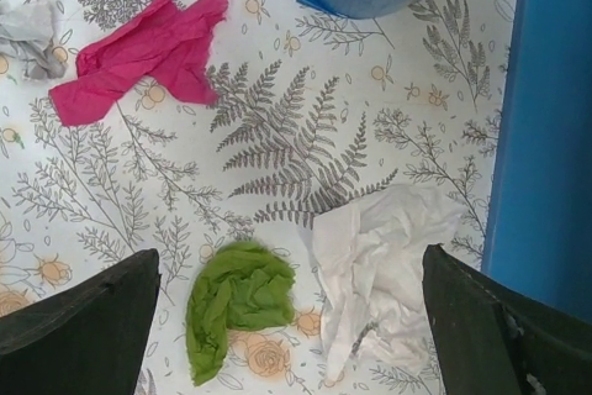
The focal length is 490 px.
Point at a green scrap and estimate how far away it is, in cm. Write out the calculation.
Position in the image: (241, 288)
Opposite edges: (187, 334), (286, 264)
Span in pixels = √((286 − 187)² + (334 − 264)²) = 121 px
Actual span ≈ 7.9 cm
Distance = focal length × actual span ÷ span in pixels = 490 × 7.9 ÷ 121 = 32.0 cm
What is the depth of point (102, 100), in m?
0.291
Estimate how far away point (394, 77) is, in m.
0.311
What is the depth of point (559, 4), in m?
0.303
